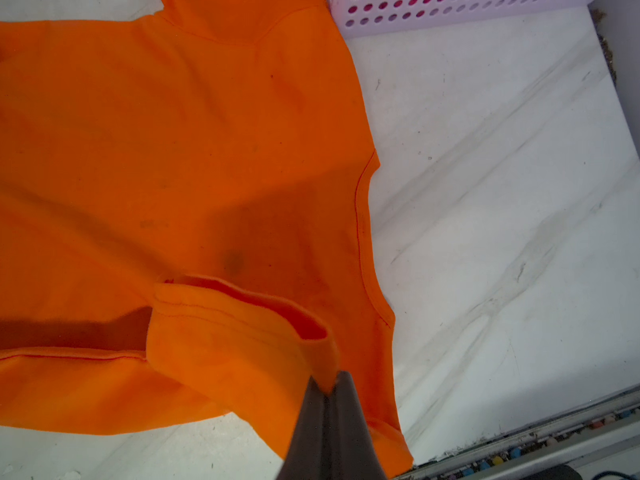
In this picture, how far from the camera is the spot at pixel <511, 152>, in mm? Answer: 283 mm
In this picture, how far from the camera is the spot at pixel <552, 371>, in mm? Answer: 265 mm
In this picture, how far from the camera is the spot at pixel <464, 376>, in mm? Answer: 259 mm
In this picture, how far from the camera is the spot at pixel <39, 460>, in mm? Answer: 232 mm
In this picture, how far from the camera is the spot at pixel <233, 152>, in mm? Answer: 262 mm
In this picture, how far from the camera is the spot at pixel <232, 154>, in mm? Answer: 262 mm
